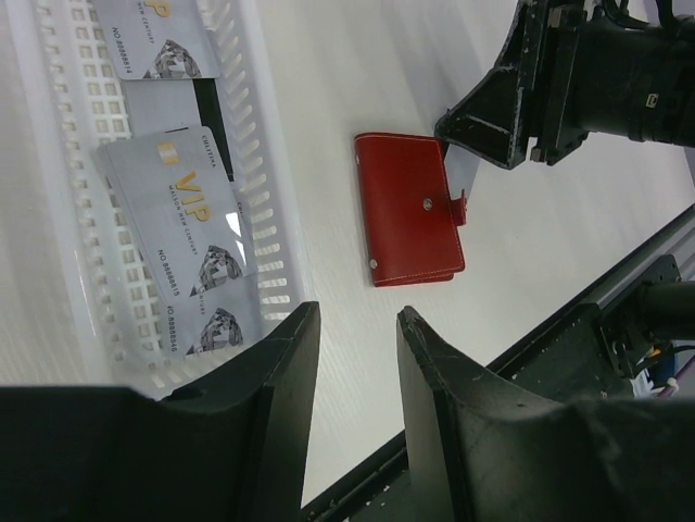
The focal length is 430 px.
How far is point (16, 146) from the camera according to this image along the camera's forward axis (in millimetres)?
194

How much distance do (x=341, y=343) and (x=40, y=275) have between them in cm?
16.6

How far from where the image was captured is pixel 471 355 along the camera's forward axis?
33.7 cm

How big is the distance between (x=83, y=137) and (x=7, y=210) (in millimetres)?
47

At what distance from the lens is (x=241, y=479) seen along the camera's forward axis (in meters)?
0.061

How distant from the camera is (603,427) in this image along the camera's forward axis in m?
0.032

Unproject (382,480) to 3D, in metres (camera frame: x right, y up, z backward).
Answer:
(0.020, -0.146, -0.281)

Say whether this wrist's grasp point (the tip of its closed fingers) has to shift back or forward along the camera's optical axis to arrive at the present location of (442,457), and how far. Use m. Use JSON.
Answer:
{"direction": "back", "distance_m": 0.081}

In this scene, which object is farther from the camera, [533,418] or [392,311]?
[392,311]

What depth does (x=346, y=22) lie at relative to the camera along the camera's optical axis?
30.6cm

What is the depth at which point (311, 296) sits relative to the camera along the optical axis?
22.9 centimetres

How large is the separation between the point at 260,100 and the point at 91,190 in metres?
0.095

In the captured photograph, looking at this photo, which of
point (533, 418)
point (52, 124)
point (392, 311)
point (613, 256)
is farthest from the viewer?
point (613, 256)

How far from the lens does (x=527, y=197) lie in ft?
1.301

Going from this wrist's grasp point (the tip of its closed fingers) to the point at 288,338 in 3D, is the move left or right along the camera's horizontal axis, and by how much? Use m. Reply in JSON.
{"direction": "left", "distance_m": 0.017}

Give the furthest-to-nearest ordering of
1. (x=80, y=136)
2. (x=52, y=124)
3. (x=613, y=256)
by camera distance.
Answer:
(x=613, y=256) > (x=80, y=136) > (x=52, y=124)

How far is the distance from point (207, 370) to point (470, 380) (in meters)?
0.180

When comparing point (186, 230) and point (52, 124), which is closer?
point (52, 124)

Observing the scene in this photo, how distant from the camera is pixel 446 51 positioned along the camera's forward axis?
35.9 cm

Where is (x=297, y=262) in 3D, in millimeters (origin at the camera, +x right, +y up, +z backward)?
(-29, 0, -223)

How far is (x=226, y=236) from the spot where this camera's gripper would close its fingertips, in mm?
120

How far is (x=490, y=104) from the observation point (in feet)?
0.936

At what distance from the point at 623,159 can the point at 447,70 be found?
0.291 meters

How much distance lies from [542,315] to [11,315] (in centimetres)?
38.7

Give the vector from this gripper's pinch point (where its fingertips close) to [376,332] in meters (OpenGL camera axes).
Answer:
(0.015, -0.029, -0.141)

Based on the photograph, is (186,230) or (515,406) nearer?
(515,406)

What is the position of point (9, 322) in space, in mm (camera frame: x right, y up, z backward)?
(-153, -27, -186)
